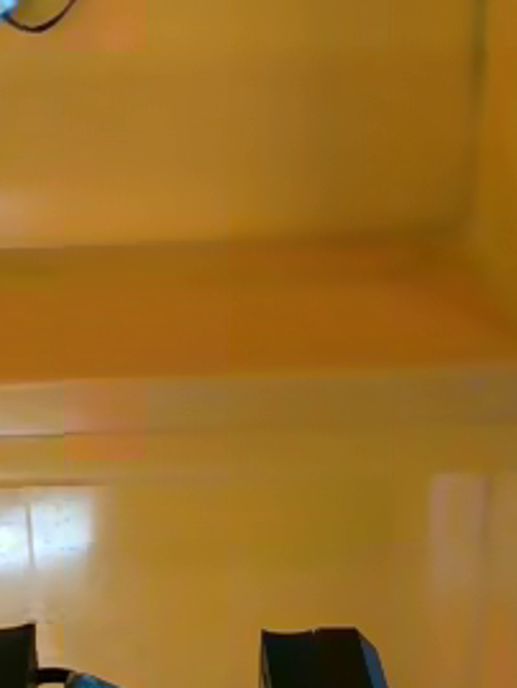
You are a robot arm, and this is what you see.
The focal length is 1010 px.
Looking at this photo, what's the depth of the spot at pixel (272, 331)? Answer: About 0.253m
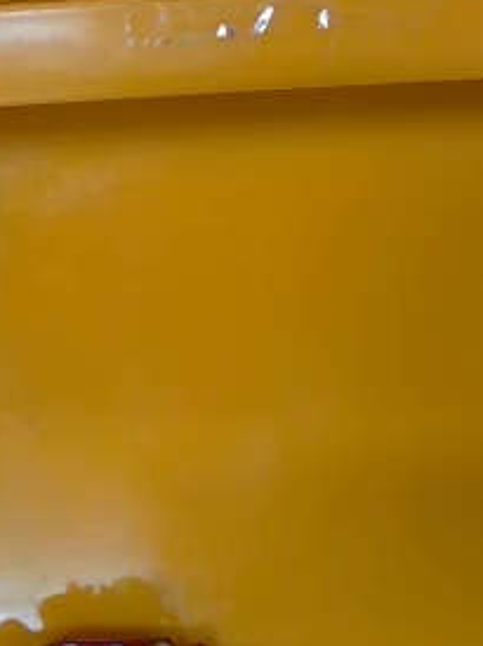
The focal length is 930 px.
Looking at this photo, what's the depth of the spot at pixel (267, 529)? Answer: About 0.244m
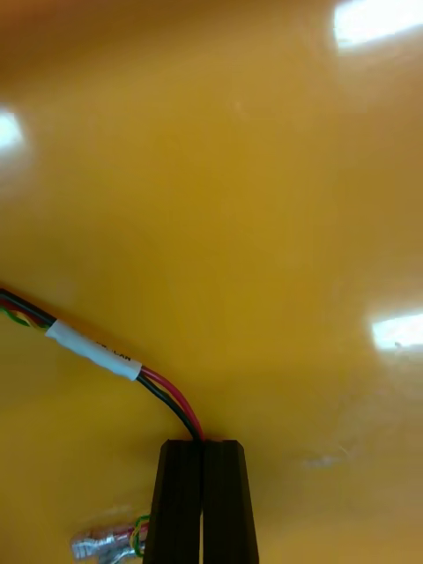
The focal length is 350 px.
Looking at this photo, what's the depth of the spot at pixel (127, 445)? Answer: About 0.105m
